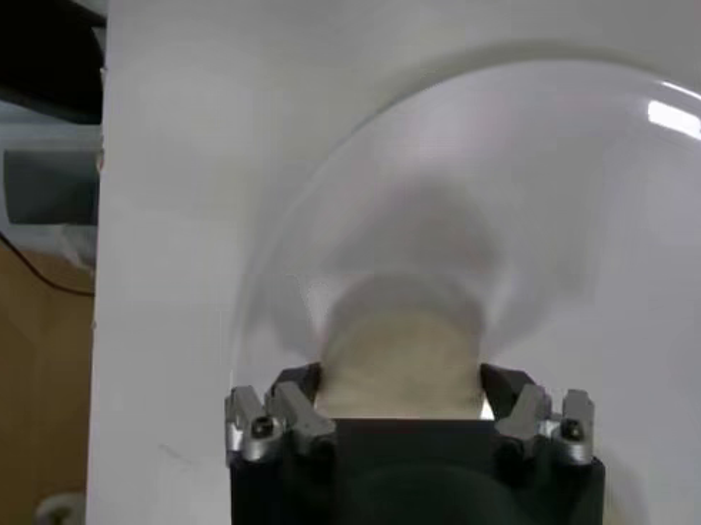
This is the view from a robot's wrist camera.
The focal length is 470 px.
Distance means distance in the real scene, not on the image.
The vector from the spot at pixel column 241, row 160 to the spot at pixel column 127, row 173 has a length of six centimetres.
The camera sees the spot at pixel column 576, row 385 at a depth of twenty-three centimetres.
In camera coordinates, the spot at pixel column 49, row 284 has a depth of ninety-nine centimetres.
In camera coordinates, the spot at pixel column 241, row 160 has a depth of twenty-six centimetres.
